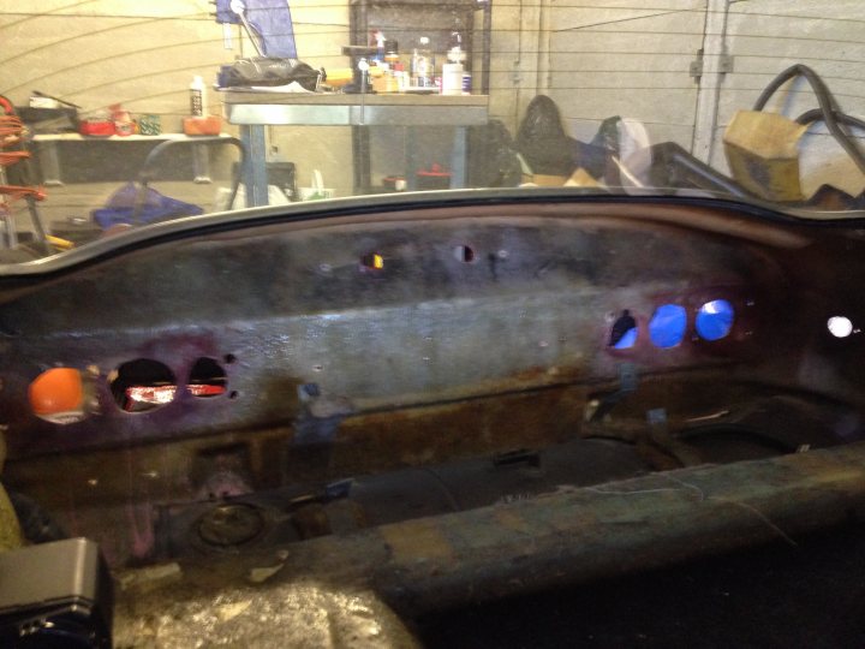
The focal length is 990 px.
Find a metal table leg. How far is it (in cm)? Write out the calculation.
Position in the image: (255, 165)
Edges: (252, 126), (257, 206)
Size in the image = √((257 − 252)² + (206 − 126)²) = 80 px
Real size ≈ 32.6 cm
Distance from the camera = focal length × real size ÷ size in the image = 990 × 32.6 ÷ 80 = 403.4 cm
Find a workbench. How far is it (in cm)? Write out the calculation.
Position in the image: (357, 119)
Edges: (230, 121), (487, 119)
Size in the image = √((487 − 230)² + (121 − 119)²) = 257 px
Real size ≈ 113.2 cm
Distance from the camera = focal length × real size ÷ size in the image = 990 × 113.2 ÷ 257 = 436.1 cm
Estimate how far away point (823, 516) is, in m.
3.106
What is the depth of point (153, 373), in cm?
323.2
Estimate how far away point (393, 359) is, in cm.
340.5
